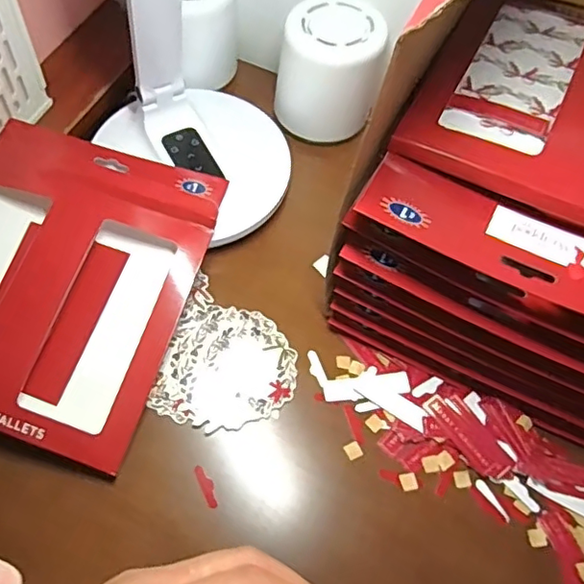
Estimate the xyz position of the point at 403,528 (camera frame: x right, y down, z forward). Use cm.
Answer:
(6.8, 15.0, 35.9)

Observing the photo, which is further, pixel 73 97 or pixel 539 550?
pixel 73 97

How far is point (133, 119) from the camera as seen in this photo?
47.6 cm

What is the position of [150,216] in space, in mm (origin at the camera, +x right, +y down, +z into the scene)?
(-108, -56, 413)

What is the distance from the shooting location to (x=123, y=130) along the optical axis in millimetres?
471

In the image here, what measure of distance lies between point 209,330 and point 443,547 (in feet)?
0.683

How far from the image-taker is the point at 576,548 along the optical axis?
1.196ft

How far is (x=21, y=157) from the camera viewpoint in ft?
1.416

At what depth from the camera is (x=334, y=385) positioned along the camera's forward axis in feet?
1.318

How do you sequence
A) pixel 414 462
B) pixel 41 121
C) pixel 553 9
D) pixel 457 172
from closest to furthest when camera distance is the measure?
pixel 457 172
pixel 414 462
pixel 553 9
pixel 41 121

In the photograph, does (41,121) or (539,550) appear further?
(41,121)

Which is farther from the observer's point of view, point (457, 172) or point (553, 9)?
point (553, 9)

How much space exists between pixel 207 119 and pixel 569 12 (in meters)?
0.272

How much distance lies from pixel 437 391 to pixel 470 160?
158mm

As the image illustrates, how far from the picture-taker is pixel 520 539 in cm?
36.5

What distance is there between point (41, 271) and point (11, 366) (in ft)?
0.231

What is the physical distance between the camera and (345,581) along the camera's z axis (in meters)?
0.333

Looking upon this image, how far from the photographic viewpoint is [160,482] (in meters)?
0.355

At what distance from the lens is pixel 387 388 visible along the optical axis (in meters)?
0.402

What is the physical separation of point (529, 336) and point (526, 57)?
18.1 cm

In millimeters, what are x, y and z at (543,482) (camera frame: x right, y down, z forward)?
(161, 125, 383)

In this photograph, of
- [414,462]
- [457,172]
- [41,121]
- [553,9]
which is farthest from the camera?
[41,121]

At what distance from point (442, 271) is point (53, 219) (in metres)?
0.269
